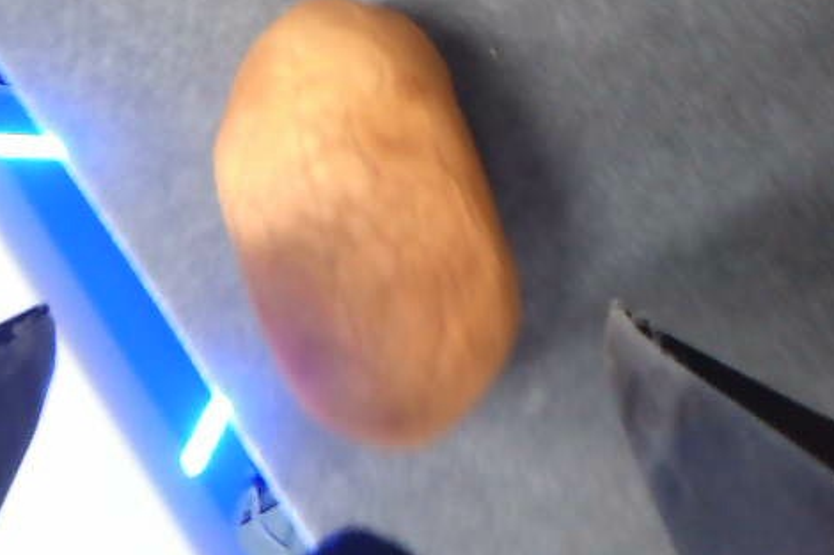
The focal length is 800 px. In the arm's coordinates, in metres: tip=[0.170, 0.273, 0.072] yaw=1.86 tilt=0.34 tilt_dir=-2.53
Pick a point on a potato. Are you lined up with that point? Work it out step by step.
Potato: at (362, 220)
Where the gripper would land: (358, 301)
Gap right in the image: about 0.000 m
Gap up in the image: about 0.016 m
Image right, in the arm's axes = (cos(yaw), sin(yaw)) = (cos(1.86), sin(1.86)) = (-0.285, 0.958)
Image up, in the arm's axes = (-sin(yaw), cos(yaw)) = (-0.958, -0.285)
Move = gap right * image right + gap up * image up = 0.000 * (-0.285, 0.958) + 0.016 * (-0.958, -0.285) = (-0.015, -0.005) m
Goal = tip + move = (0.170, 0.273) + (-0.015, -0.005) = (0.155, 0.268) m
Distance to move = sqrt((-0.015)^2 + (-0.005)^2) = 0.016 m
Lined up (within 0.02 m)? 0.016 < 0.02, so yes
